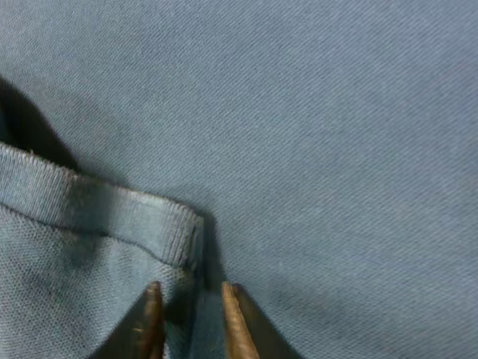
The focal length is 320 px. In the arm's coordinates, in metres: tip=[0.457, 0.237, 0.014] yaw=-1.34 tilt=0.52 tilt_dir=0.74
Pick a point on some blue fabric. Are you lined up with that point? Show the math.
Blue fabric: at (311, 116)
Spot straight below the gripper: (216, 278)
Gap right in the image ~ 0.031 m
Gap up in the image ~ 0.055 m
Image right, in the arm's axes = (cos(yaw), sin(yaw)) = (cos(-1.34), sin(-1.34)) = (0.229, -0.973)
Image up, in the arm's axes = (-sin(yaw), cos(yaw)) = (0.973, 0.229)
Move = gap right * image right + gap up * image up = 0.031 * (0.229, -0.973) + 0.055 * (0.973, 0.229) = (0.061, -0.018) m
Target = tip + move = (0.457, 0.237) + (0.061, -0.018) = (0.518, 0.219) m
Length of the move = sqrt(0.061**2 + (-0.018)**2) = 0.064 m
Lined up (within 0.02 m)? 0.064 >= 0.02, so no
